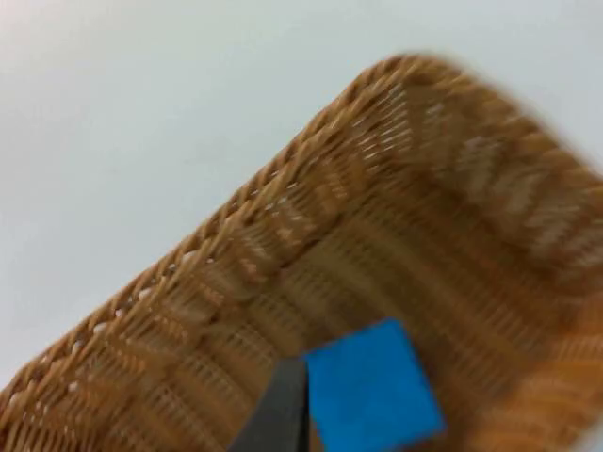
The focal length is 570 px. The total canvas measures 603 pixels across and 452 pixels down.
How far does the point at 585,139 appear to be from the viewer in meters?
0.342

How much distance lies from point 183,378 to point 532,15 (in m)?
0.305

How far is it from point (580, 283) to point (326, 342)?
0.136 meters

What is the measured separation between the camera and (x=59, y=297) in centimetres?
32.4

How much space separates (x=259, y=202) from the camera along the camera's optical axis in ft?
0.908

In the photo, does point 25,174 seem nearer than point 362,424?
No

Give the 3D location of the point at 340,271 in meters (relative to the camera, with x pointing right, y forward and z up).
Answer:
(0.022, 0.317, -0.016)

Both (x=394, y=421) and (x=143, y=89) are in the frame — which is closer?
(x=394, y=421)

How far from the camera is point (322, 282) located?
316 mm

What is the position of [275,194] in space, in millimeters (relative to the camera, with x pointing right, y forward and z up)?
(-12, 279, 23)

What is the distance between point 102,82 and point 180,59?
0.164 ft

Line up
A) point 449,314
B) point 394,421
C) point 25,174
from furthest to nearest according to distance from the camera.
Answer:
1. point 25,174
2. point 449,314
3. point 394,421

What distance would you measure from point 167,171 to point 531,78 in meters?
0.228

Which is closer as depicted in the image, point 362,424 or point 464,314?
point 362,424

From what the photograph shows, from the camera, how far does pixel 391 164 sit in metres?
0.328

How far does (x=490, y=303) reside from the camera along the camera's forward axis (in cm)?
31.1

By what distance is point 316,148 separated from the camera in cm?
28.3

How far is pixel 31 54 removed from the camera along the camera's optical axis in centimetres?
36.4

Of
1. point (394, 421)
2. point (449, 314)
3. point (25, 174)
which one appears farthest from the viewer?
point (25, 174)

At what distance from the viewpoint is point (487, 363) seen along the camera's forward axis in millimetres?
303

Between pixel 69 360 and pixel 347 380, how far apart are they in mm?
124

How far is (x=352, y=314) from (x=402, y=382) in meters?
0.069

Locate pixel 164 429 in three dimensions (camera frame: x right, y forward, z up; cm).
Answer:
(-7.0, 29.7, -9.7)
